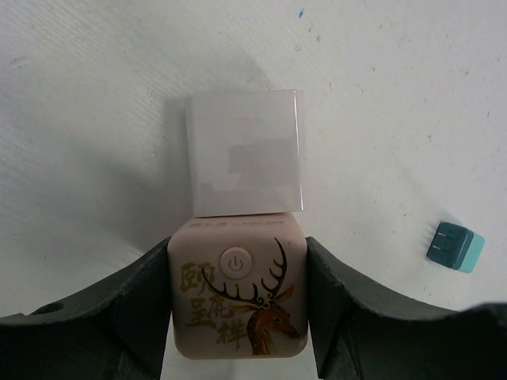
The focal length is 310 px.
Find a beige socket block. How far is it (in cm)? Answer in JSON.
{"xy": [230, 314], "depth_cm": 11.8}
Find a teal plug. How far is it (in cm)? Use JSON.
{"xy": [456, 247], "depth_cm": 28.6}
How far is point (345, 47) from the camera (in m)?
0.20
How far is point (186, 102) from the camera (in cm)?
16.1
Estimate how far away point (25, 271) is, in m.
0.15
